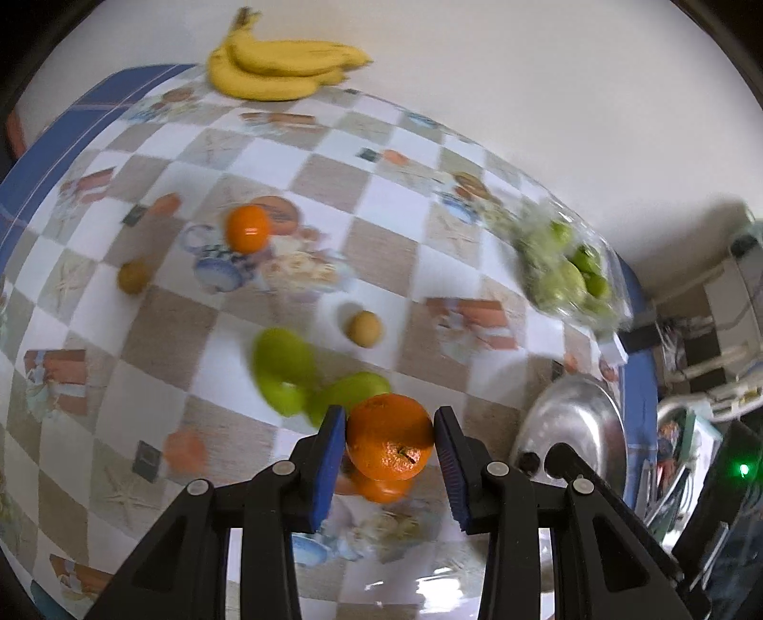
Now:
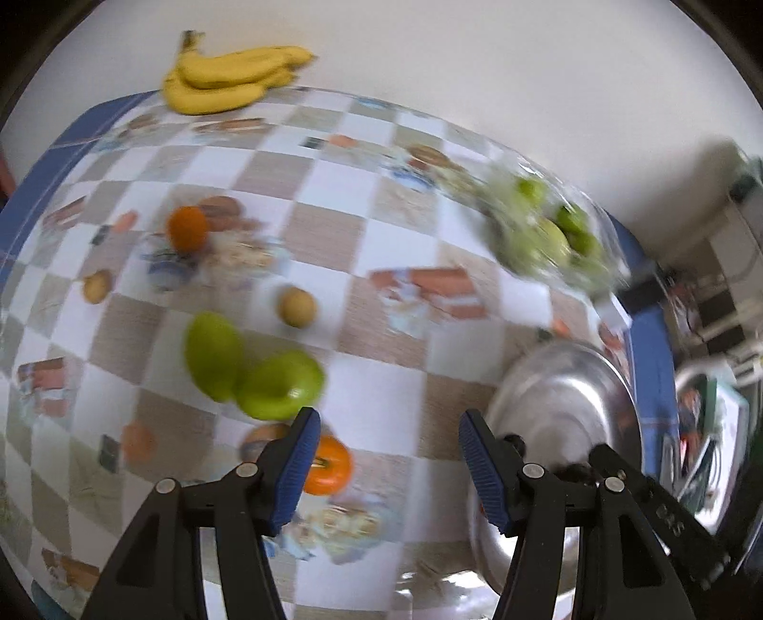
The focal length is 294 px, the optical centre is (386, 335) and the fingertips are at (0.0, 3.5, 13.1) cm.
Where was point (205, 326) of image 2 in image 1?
[279, 339]
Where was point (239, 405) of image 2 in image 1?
[309, 420]
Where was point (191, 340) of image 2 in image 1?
[259, 351]
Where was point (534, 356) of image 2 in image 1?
[551, 387]
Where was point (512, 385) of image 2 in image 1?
[532, 410]
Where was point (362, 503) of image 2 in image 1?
[409, 509]
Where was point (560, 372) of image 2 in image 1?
[568, 402]
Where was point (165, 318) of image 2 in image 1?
[217, 322]
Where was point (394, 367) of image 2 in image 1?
[442, 389]
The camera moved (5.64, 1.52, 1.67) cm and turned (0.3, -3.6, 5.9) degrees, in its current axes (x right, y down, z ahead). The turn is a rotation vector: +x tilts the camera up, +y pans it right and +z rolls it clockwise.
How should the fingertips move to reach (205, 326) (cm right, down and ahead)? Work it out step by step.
In image 1: (279, 339)
Lens distortion: too large to triangulate
Depth ≈ 14.6 cm
Right of the camera ≈ -10.4 cm
Down from the camera ≈ -0.5 cm
Offset = (right, down, depth) - fingertips = (-10.4, -0.5, 14.6) - (0.0, 3.5, 13.1) = (-10.4, -4.0, 1.5) cm
If I closed now, would that point be between the fingertips? no
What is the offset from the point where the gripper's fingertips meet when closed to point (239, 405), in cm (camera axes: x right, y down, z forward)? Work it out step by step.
In image 1: (309, 420)
Lens distortion: too large to triangulate
Depth ≈ 14.8 cm
Right of the camera ≈ -8.3 cm
Down from the camera ≈ 4.0 cm
Offset = (right, down, depth) - fingertips = (-8.3, 4.0, 14.8) - (0.0, 3.5, 13.1) = (-8.3, 0.5, 1.7) cm
If I closed now, would that point be between the fingertips? no
